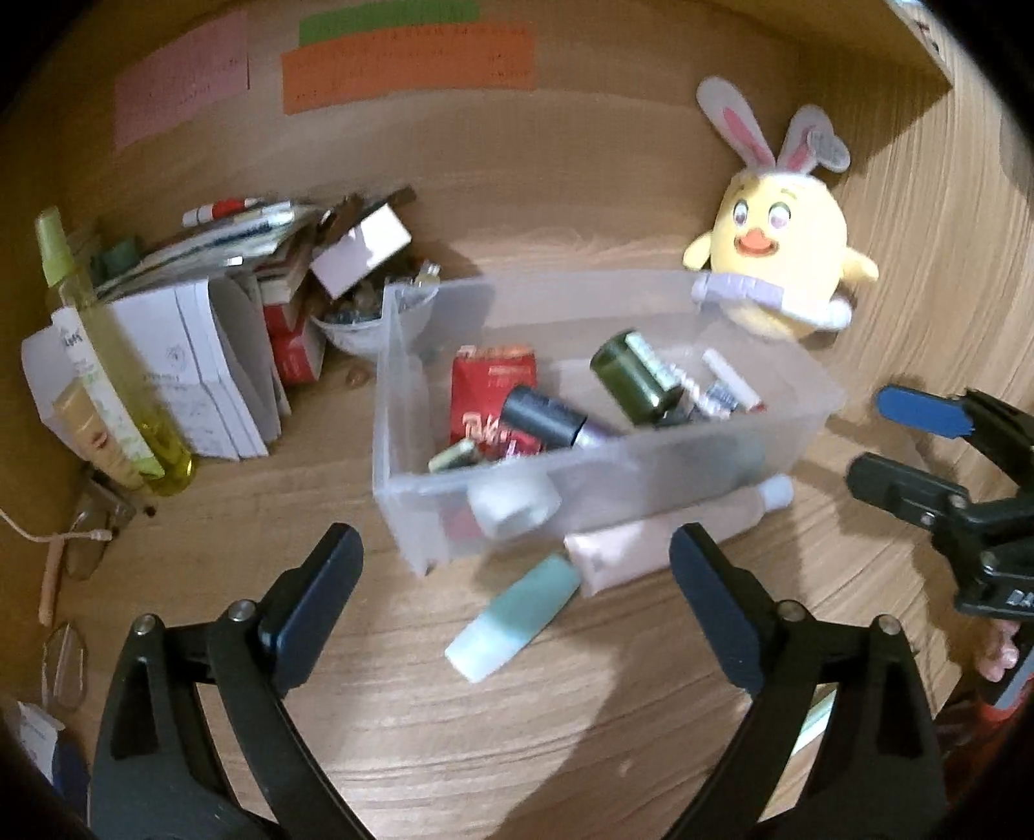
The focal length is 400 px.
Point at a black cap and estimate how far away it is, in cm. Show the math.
Position in the image: (529, 412)
Edge pixels: (505, 400), (575, 437)
Apparent span = √((575 − 505)² + (437 − 400)²) = 79 px
Physical span ≈ 4.3 cm
Distance from the camera = focal length × physical span ÷ apparent span = 400 × 4.3 ÷ 79 = 21.8 cm
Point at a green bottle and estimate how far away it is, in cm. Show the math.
Position in the image: (644, 386)
Edge pixels: (608, 340), (666, 414)
Apparent span = √((666 − 608)² + (414 − 340)²) = 94 px
Physical span ≈ 5.7 cm
Distance from the camera = focal length × physical span ÷ apparent span = 400 × 5.7 ÷ 94 = 24.3 cm
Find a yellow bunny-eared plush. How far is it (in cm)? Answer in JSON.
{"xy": [780, 229], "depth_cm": 26.5}
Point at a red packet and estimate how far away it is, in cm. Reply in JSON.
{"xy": [486, 375], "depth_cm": 24.9}
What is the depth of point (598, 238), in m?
0.37
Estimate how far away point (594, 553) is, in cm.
18.7
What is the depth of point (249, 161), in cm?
22.1
